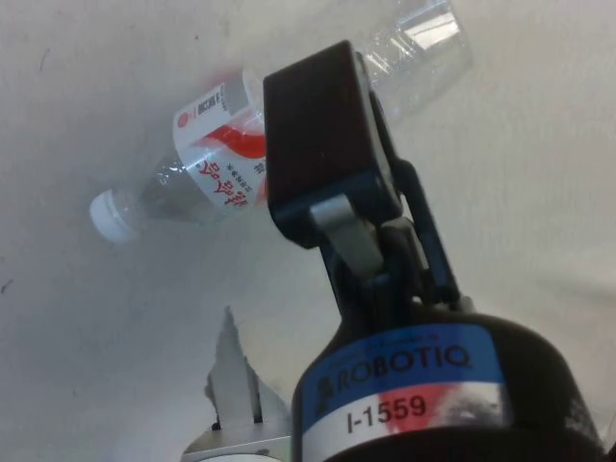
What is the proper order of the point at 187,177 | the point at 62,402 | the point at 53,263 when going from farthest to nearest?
the point at 62,402 → the point at 53,263 → the point at 187,177

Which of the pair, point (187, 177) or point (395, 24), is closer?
point (395, 24)

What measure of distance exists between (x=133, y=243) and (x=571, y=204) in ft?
1.058

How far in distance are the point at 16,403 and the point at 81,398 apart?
5.0 cm

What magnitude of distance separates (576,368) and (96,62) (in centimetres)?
51.4

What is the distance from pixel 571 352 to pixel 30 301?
1.564 ft

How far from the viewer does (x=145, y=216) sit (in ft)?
1.099

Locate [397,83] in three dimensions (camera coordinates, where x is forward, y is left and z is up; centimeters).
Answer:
(29.3, -4.3, 7.9)

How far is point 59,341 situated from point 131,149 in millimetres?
178

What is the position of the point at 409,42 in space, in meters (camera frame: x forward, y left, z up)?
(0.283, -0.048, 0.095)

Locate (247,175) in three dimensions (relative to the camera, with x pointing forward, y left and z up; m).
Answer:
(0.307, 0.033, 0.034)

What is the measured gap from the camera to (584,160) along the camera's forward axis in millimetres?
422

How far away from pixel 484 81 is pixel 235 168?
0.569 ft

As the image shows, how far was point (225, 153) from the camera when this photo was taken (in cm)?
29.9

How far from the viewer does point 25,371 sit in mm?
459

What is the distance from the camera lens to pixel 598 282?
1.661ft

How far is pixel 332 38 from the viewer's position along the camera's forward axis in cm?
33.4

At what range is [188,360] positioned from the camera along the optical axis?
1.586 ft

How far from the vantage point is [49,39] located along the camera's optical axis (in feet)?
1.014

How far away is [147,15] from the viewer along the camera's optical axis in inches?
12.20

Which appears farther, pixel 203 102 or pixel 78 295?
pixel 78 295

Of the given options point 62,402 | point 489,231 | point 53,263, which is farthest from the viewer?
point 62,402

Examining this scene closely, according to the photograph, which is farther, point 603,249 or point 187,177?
point 603,249
